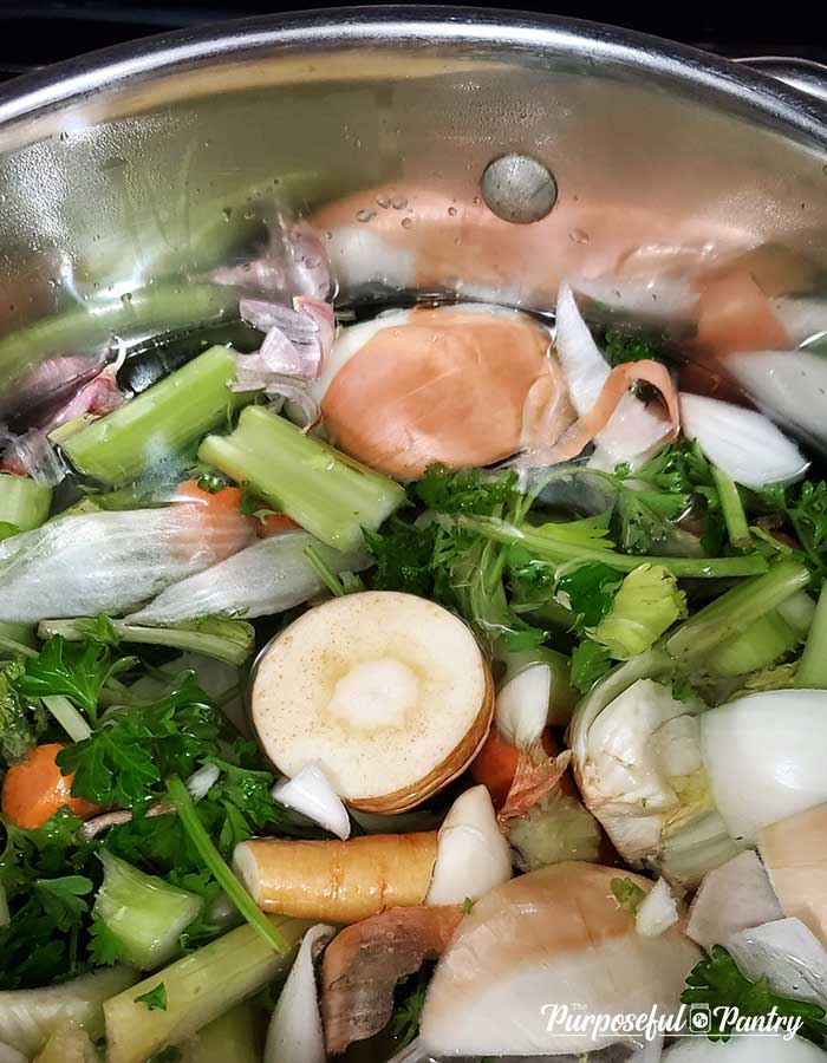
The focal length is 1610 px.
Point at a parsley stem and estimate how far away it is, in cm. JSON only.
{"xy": [612, 559], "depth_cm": 31.8}
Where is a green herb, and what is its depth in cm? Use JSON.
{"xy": [143, 748], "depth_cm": 29.8}
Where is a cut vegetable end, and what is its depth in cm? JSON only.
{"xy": [375, 697], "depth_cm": 31.0}
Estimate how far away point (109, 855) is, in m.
0.295
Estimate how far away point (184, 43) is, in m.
0.300
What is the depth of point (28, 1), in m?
0.374
